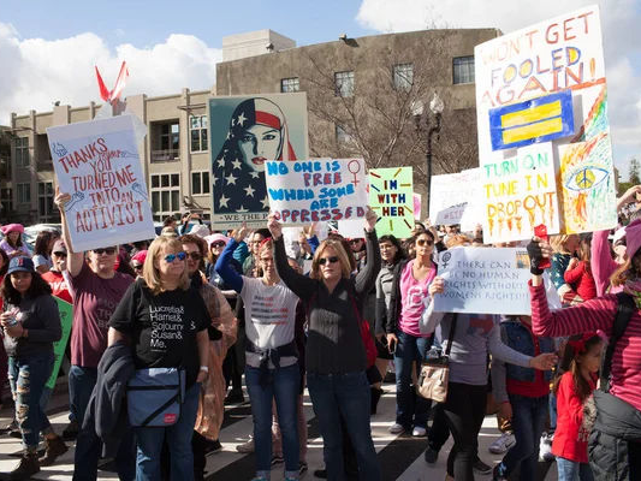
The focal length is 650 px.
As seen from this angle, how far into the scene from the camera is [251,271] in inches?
303

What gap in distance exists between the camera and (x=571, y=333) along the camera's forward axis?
341cm

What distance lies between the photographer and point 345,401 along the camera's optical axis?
453 cm

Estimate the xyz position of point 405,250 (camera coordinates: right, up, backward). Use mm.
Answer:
(1172, -141, -8915)

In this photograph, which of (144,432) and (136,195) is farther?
(136,195)

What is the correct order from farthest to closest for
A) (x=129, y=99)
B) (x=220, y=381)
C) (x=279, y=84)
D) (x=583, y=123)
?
(x=129, y=99)
(x=279, y=84)
(x=220, y=381)
(x=583, y=123)

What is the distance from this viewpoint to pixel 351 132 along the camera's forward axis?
24772 mm

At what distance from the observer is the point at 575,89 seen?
13.3 ft

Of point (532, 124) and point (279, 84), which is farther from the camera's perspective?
point (279, 84)

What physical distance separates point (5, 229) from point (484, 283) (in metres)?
7.67

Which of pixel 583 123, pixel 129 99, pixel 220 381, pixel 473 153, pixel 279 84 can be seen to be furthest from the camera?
pixel 129 99

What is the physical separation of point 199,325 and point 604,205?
2.65m

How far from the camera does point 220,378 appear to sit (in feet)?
17.4

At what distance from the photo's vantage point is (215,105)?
788cm

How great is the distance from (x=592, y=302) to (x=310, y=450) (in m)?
3.59

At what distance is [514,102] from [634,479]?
2360 millimetres

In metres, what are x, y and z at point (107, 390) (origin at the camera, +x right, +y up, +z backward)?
(-1.35, -0.95, -4.05)

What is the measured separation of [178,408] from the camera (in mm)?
4142

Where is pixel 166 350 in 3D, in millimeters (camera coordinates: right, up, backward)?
(-991, -709, -4136)

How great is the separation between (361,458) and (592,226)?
219cm

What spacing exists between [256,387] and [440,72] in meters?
25.7

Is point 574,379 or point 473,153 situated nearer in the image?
point 574,379

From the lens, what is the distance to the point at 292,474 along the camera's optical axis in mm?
5105
